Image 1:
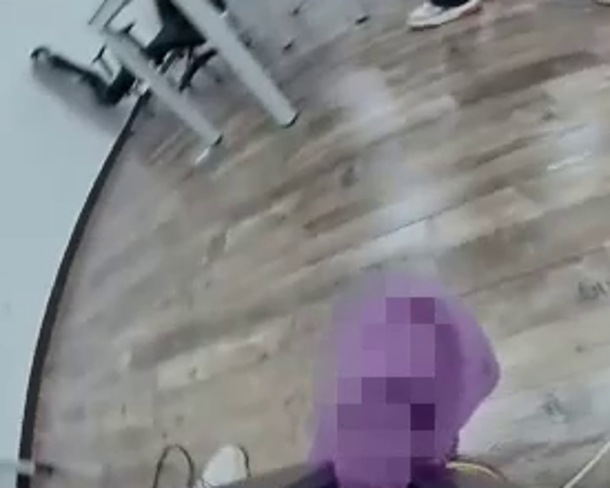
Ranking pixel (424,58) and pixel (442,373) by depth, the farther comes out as pixel (424,58).
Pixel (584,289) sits 42.3 cm from the camera.
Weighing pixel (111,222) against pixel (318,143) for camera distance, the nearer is pixel (318,143).
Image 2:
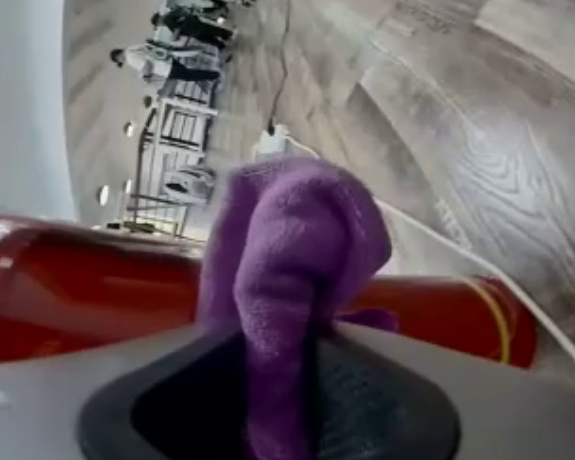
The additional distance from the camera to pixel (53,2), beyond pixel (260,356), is 187.3 cm.
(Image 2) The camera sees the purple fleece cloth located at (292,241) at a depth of 9.2 cm.
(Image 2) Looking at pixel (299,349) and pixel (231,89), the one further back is pixel (231,89).
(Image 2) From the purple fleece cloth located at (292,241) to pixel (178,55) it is 418.8 cm.
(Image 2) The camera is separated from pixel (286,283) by 9.5 cm.
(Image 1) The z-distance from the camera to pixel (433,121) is 84.0 cm.
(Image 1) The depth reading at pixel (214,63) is 249.9 cm.
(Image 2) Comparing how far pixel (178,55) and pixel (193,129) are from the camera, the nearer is pixel (178,55).
